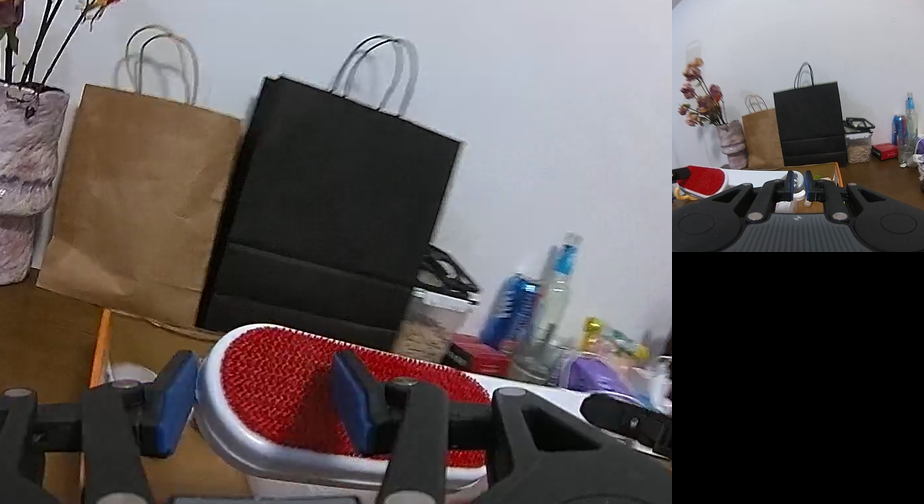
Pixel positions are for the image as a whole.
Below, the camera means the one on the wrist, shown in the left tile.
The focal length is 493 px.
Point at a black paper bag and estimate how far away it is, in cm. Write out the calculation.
Pixel: (329, 223)
Edge pixels: (224, 197), (425, 257)
Apparent size = sqrt((425 - 224)^2 + (257 - 197)^2) = 210 px
Real size: about 26.4 cm
Depth = focal length * real size / apparent size = 493 * 26.4 / 210 = 62.0 cm
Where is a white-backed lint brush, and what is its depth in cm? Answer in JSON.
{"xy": [309, 394], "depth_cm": 14.6}
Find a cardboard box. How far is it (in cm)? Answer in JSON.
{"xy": [102, 348], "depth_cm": 35.9}
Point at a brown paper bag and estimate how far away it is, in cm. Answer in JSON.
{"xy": [145, 211], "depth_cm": 57.6}
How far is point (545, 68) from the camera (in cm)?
68.4
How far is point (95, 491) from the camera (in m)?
0.062
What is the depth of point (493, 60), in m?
0.667
